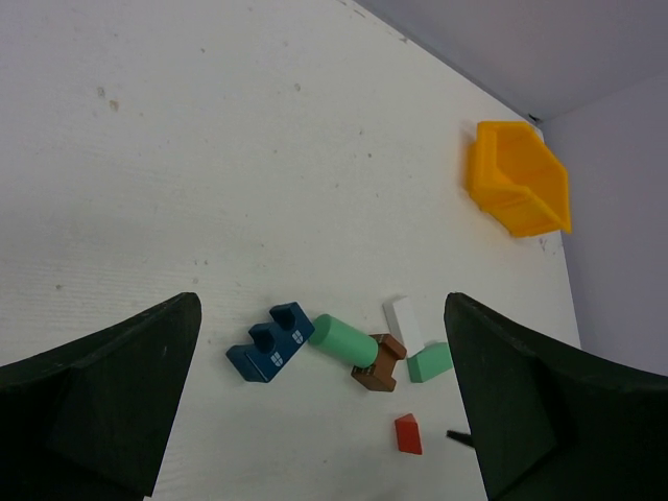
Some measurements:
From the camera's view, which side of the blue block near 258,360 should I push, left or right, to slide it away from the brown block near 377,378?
right
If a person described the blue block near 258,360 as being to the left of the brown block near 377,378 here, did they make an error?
no
